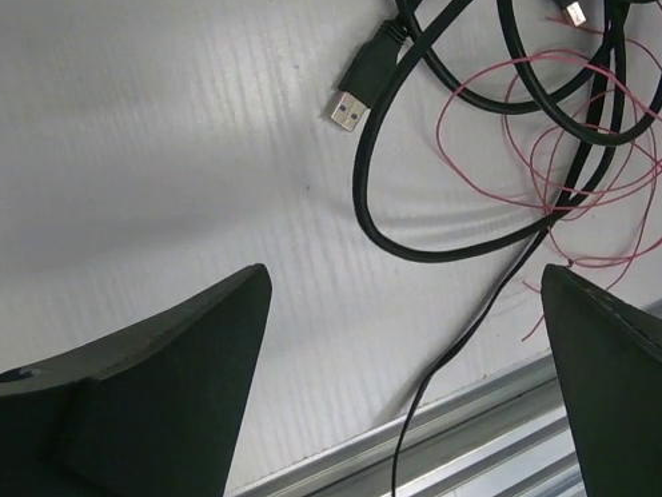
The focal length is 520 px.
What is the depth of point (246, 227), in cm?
21.5
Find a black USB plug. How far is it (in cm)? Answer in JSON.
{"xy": [374, 62], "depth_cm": 21.3}
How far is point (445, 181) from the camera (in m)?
0.25
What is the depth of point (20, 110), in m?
0.18
